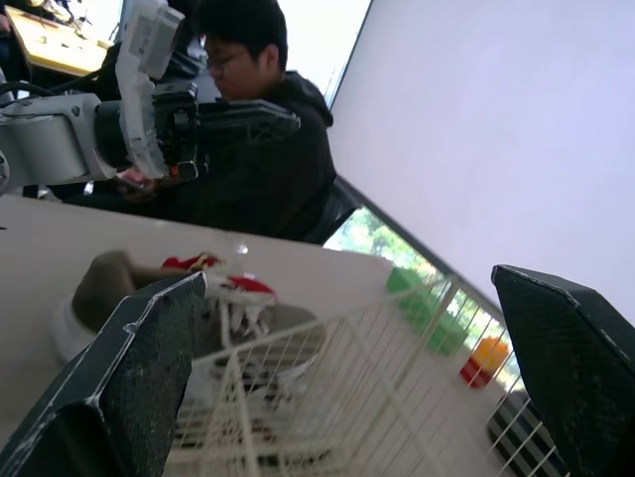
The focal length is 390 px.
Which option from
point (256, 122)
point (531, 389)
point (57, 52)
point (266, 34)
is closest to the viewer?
point (531, 389)

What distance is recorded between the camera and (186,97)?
0.276m

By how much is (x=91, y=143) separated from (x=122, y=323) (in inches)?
10.69

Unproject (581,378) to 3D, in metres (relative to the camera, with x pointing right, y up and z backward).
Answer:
(0.047, -0.024, -0.068)

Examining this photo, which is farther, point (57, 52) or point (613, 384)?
point (57, 52)

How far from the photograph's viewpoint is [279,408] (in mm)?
337

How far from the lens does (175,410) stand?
8.1 centimetres

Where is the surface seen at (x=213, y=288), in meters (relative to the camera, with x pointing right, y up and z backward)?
(-0.099, -0.046, -0.368)

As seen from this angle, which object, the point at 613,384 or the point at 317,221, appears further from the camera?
the point at 317,221

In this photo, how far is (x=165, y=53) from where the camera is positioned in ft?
0.855

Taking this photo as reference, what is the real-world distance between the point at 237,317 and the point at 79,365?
0.956 feet

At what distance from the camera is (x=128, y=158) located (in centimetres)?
29.5

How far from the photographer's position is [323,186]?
2.879 feet

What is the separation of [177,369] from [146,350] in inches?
0.62

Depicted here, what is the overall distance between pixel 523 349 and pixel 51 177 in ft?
1.051

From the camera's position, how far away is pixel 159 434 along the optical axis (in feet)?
0.239

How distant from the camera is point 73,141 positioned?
0.936ft

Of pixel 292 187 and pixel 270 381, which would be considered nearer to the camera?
pixel 270 381

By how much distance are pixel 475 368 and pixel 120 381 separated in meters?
0.575

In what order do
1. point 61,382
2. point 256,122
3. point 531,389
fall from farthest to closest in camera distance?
point 256,122, point 531,389, point 61,382

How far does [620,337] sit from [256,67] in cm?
91.2

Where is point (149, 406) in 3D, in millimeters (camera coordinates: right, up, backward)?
(-30, -30, -69)

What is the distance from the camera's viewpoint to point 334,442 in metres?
0.363
